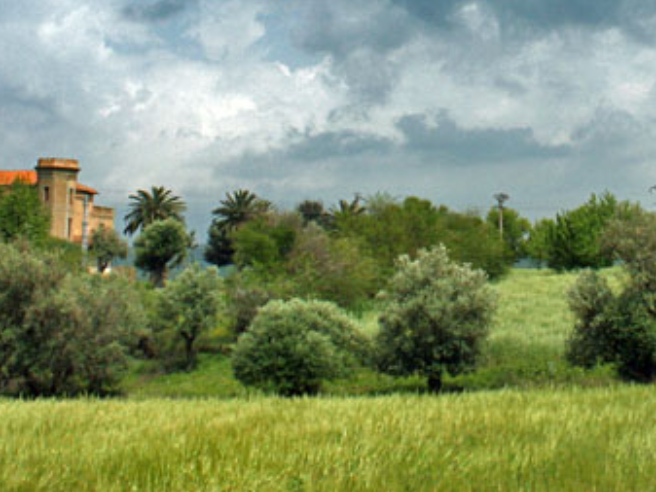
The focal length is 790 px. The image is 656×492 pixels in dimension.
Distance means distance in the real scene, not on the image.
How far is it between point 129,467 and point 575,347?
24428 millimetres

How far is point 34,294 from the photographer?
40612 millimetres

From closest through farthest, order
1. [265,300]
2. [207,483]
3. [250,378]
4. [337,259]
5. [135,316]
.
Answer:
[207,483] → [250,378] → [135,316] → [265,300] → [337,259]

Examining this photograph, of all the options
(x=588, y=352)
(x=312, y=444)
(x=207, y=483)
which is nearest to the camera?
(x=207, y=483)

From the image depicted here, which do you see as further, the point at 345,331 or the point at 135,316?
the point at 135,316

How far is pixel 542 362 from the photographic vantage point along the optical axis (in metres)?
35.4

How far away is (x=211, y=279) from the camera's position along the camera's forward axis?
5585 centimetres

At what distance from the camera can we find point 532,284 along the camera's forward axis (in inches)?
2777

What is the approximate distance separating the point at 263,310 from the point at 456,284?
926 centimetres

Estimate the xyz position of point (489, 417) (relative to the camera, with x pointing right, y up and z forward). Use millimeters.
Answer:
(1764, -1886, 8561)

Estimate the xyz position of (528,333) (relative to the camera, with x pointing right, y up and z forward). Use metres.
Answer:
(10.64, -4.70, 41.29)

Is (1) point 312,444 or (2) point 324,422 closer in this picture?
(1) point 312,444

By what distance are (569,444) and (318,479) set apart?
2359mm

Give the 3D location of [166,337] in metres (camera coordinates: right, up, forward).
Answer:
(-10.40, -6.14, 56.83)

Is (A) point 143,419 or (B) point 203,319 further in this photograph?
(B) point 203,319

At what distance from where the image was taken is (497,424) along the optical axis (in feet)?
26.2

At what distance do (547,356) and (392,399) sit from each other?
25.2 metres

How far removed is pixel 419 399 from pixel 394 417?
11.6 ft

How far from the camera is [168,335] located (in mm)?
56968

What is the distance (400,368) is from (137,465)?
26972 mm

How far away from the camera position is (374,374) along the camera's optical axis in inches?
1627

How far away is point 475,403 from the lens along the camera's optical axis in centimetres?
1071

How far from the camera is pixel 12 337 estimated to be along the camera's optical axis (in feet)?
131
